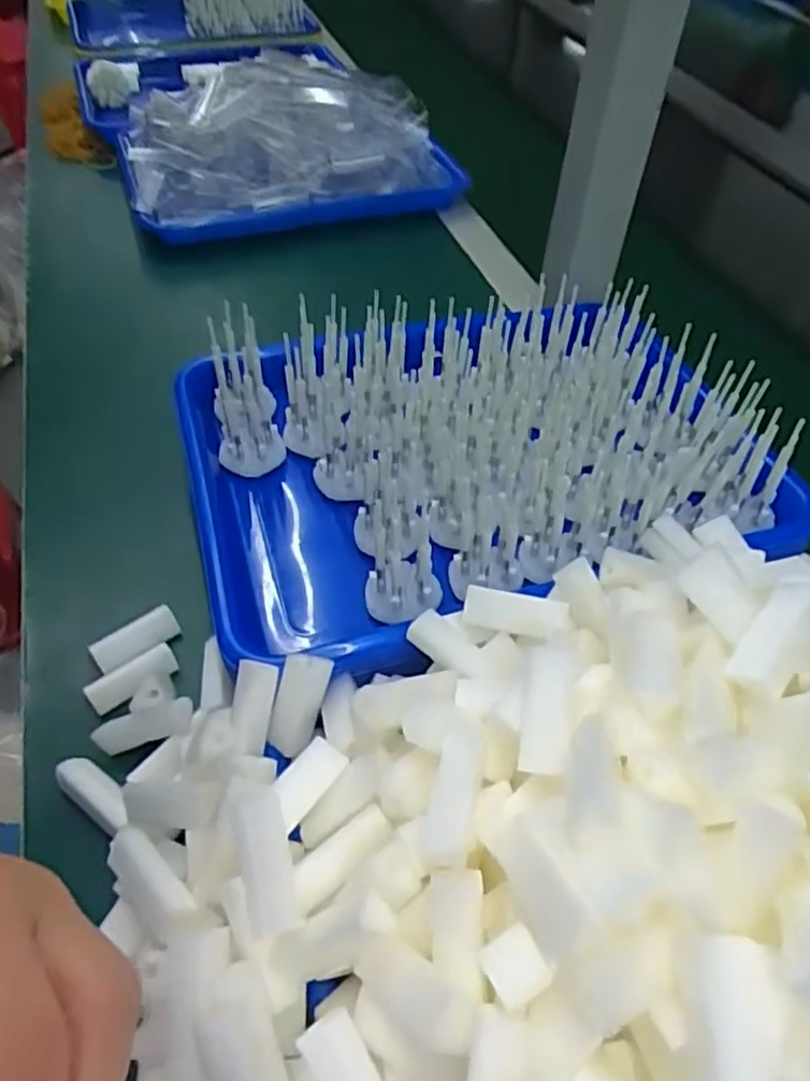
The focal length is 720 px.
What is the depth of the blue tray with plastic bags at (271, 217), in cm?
72.9
